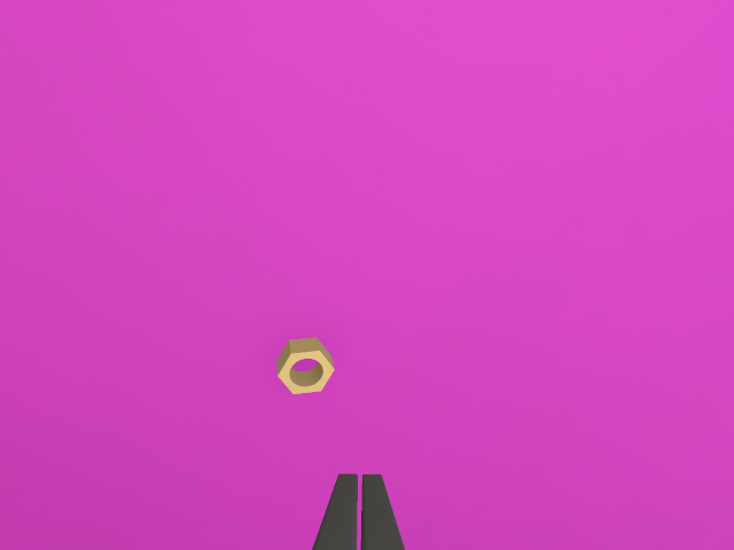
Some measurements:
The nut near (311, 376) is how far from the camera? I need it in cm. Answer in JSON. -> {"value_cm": 16.6}
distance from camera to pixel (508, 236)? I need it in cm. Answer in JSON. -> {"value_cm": 16.3}
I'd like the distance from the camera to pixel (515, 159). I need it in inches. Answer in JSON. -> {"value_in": 6.0}
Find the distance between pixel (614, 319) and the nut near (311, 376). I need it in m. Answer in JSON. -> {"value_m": 0.091}
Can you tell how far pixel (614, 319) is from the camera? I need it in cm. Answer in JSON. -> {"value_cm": 18.2}
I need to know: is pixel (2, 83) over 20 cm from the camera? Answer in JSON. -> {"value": false}
